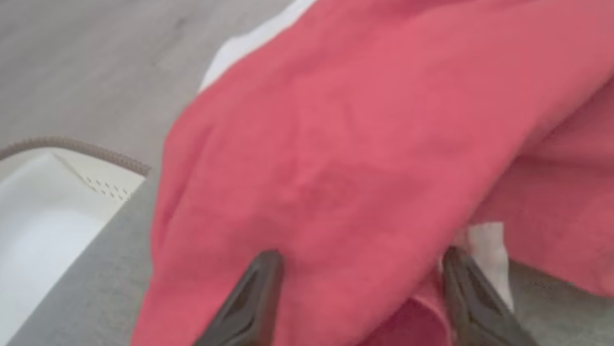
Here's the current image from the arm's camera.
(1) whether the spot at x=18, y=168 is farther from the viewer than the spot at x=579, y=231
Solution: yes
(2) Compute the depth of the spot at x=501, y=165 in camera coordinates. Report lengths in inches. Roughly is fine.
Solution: The camera is 4 inches from the spot at x=501, y=165.
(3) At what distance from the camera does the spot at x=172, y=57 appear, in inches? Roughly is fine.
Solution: 35 inches from the camera.
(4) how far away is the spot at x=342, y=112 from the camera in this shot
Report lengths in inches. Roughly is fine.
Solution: About 5 inches from the camera.
